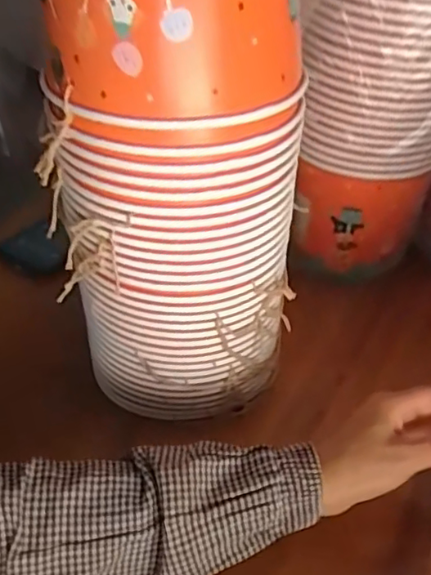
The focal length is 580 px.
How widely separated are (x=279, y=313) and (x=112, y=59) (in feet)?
0.727

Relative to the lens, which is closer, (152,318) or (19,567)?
(19,567)

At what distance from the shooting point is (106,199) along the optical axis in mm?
373

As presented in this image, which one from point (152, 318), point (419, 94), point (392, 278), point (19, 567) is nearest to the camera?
point (19, 567)

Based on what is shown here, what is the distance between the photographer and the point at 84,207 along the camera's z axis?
0.386 metres

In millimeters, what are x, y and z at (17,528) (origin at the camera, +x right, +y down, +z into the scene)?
(-113, 139, 324)

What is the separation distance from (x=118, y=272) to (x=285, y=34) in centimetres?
17.2

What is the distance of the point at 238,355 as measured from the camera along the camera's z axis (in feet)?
1.477

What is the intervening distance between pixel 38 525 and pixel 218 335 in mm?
178

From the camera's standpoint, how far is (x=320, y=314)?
57.8cm

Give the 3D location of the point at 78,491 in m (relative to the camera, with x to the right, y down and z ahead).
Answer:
(-0.083, 0.125, 0.345)

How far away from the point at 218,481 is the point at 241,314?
0.127 meters

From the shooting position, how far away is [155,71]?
322 millimetres

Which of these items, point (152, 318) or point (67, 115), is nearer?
point (67, 115)

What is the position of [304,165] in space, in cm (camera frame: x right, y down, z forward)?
(8.5, -10.9, 57.1)

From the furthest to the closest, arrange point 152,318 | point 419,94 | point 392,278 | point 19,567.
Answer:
point 392,278 > point 419,94 > point 152,318 > point 19,567

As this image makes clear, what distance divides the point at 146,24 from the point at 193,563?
295 mm

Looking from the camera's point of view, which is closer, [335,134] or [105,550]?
[105,550]

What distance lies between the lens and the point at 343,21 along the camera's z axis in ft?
1.628

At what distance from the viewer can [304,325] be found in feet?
1.844

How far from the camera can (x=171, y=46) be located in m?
0.316

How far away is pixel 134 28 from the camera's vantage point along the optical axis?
12.46 inches

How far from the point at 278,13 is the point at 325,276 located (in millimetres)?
311
